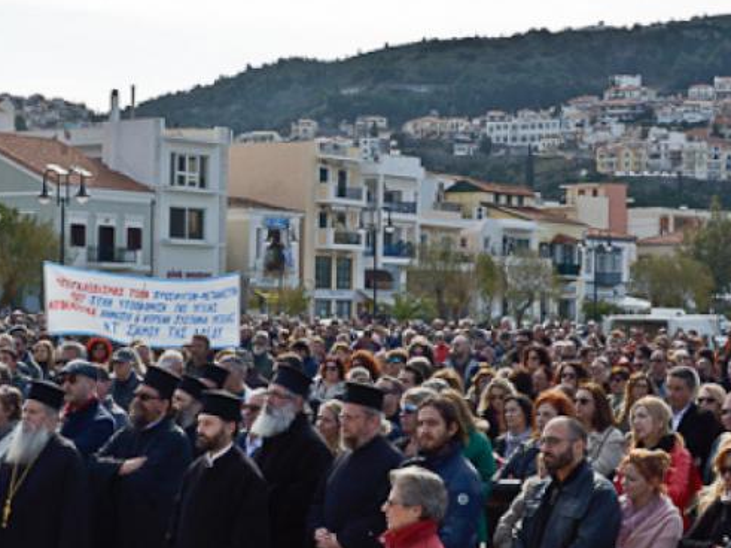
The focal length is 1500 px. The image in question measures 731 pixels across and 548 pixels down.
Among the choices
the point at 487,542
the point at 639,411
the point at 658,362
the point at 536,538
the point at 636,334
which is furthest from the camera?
the point at 636,334

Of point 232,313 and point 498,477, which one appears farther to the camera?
point 232,313

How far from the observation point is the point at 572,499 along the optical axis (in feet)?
23.8

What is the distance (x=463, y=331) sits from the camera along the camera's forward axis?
21446mm

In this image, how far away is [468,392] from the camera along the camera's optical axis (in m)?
15.5

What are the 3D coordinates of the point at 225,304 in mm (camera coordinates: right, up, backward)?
(-1777, -388, -18993)

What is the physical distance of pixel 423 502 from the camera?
5.97 metres

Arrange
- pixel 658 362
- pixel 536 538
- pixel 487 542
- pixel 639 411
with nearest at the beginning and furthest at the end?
pixel 536 538, pixel 639 411, pixel 487 542, pixel 658 362

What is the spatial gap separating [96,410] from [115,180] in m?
54.4

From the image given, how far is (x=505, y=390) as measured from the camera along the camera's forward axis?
38.3 ft

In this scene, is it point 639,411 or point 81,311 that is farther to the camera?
point 81,311

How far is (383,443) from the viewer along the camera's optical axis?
7.58 meters

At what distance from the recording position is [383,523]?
734 cm

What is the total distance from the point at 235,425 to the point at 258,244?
198ft

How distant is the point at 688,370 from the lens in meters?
11.5

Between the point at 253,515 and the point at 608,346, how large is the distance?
17181 millimetres

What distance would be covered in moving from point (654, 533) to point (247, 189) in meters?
67.6

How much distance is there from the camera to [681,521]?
774 cm

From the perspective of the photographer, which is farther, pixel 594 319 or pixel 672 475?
pixel 594 319

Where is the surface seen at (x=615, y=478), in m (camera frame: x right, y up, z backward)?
(1.47, -1.21, -8.93)

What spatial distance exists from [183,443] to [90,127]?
200 ft

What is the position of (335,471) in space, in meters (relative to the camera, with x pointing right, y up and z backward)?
(-0.15, -0.99, -7.57)

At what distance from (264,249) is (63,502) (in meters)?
60.0
